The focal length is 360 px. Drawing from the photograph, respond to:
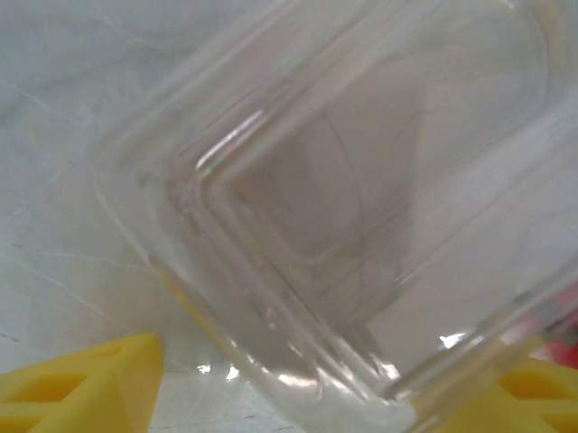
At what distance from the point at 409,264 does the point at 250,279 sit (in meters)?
0.044

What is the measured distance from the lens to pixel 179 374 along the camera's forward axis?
0.323 feet

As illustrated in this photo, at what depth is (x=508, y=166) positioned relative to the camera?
0.312 ft

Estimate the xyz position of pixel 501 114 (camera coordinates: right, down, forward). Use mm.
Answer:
(57, -27, 93)

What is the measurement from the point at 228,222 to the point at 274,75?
38 mm

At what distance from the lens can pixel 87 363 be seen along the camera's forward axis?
72mm

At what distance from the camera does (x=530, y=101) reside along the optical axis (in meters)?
0.093

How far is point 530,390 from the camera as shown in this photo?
2.78 inches

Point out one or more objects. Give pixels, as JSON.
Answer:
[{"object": "clear bottle", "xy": [343, 207]}]

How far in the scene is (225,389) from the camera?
100 millimetres

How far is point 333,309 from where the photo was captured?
9.8 centimetres

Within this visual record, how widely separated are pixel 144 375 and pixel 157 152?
0.053m

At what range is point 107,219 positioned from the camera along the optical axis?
9.0cm

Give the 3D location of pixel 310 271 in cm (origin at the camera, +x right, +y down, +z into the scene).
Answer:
(0.7, 1.4, 9.6)
